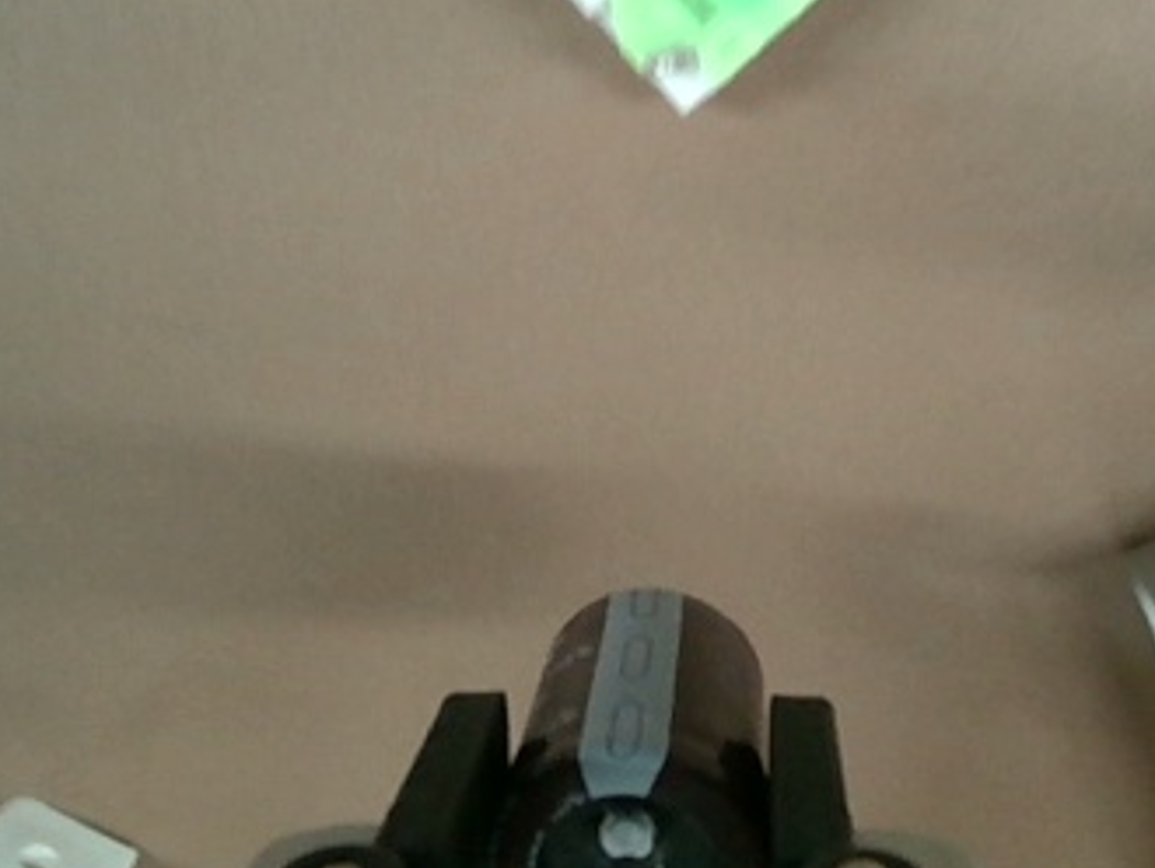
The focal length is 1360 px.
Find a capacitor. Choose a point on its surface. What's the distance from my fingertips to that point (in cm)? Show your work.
Where the fingertips would meet: at (632, 825), depth ≈ 16.4 cm
Capacitor: at (631, 848), depth ≈ 13.3 cm
Ahead = object depth − fingertip depth = 13.3 − 16.4 = -3.1 cm
Right of the fingertips ≈ 0.2 cm
Down from the fingertips ≈ -1.0 cm
Distance = √(ahead² + right² + down²) = √((-3.1)² + 0.2² + (-1.0)²) = 3.3 cm
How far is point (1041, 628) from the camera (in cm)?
24.8
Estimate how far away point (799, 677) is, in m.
0.251
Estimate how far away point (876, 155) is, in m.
0.227
